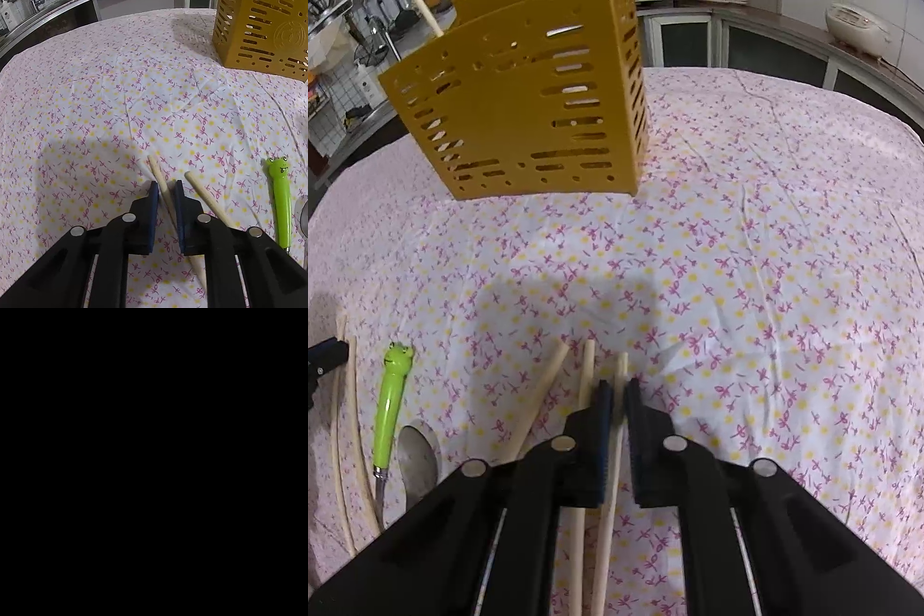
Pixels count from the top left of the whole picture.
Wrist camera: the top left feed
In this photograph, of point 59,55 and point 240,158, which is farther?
point 59,55

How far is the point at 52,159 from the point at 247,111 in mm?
196

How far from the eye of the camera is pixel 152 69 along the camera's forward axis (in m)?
0.17

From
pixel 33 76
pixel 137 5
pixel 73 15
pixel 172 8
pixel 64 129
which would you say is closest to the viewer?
pixel 64 129

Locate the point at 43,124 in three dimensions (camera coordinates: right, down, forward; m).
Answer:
(-0.126, -0.031, 0.157)

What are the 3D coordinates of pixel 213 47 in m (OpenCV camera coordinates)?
(0.081, -0.148, 0.188)

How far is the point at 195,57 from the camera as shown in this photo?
0.586 feet

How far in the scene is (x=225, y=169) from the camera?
0.415 ft

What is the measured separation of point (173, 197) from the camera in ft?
0.40

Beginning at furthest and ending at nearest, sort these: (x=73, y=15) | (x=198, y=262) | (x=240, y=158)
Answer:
(x=73, y=15) > (x=240, y=158) > (x=198, y=262)

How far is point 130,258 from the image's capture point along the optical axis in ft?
0.35

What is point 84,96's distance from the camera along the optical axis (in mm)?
165

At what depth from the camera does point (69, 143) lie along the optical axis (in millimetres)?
144

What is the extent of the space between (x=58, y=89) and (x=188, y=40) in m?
0.19

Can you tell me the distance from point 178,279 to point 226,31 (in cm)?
25.0

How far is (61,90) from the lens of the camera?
17.4cm

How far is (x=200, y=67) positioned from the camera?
0.17 metres

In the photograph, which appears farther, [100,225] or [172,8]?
[172,8]

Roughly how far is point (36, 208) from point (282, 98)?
292 millimetres

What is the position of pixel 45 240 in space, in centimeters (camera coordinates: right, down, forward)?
(-9.9, 7.9, 11.3)

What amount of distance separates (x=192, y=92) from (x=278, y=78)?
0.14 metres

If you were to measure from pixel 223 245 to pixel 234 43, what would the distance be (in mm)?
190

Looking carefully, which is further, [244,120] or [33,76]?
[33,76]
